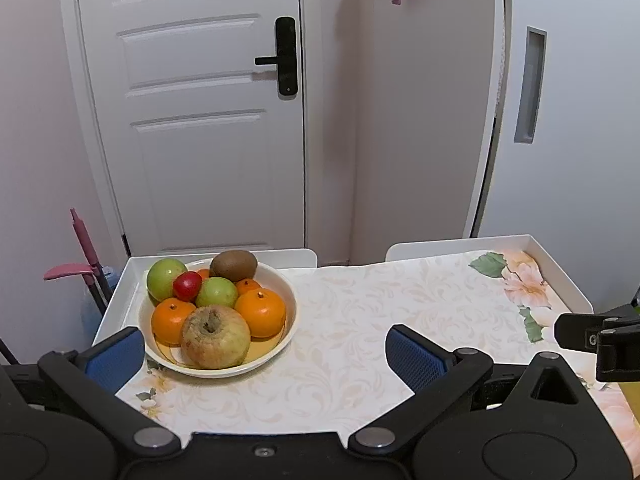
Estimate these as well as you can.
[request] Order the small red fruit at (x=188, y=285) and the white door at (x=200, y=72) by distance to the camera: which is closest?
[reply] The small red fruit is in front.
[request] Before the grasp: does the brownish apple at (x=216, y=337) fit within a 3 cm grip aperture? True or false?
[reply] False
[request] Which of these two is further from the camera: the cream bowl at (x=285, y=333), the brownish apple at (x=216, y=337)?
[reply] I'd go with the cream bowl.
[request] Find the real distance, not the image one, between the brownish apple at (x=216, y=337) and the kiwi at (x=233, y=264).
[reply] About 12.5 cm.
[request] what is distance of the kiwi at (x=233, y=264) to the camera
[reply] Estimated at 46.4 cm.
